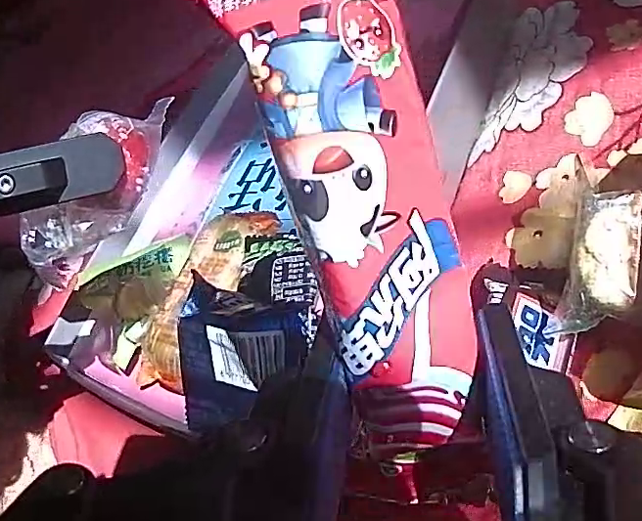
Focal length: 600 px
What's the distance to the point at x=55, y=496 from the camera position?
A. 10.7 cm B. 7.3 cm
B. 7.3 cm
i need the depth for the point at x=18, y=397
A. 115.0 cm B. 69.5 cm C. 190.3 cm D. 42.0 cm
D. 42.0 cm
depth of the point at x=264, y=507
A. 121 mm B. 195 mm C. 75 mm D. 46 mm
C. 75 mm
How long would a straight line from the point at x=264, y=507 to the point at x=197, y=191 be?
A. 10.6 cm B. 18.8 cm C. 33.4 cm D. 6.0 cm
C. 33.4 cm
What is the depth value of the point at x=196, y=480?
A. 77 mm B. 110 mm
A. 77 mm
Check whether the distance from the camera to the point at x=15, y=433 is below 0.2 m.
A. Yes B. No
B. No
